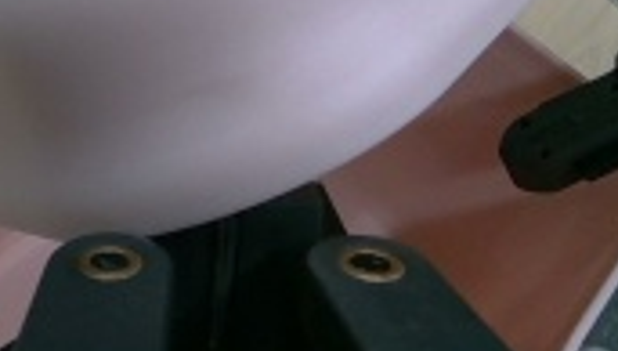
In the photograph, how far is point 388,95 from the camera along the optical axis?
0.088m

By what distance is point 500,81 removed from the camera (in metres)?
0.304

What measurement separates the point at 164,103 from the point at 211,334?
0.025 m

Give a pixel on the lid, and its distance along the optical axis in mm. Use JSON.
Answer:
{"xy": [229, 9], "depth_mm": 76}

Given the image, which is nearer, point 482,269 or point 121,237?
point 121,237

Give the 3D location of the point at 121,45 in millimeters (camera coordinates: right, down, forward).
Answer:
(-18, -13, 75)

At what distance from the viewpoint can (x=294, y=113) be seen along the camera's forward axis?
0.082 meters

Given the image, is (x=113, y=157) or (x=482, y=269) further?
(x=482, y=269)

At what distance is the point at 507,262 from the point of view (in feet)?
1.115

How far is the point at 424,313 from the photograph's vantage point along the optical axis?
7.1 centimetres

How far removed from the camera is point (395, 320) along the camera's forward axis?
7.0 cm

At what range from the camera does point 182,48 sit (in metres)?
0.076

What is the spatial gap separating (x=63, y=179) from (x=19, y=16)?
19mm

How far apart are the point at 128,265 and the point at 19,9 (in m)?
0.028

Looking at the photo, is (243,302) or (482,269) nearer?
(243,302)

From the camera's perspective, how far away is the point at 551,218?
0.320 metres

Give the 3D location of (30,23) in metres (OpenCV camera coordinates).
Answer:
(-0.028, -0.015, 0.075)
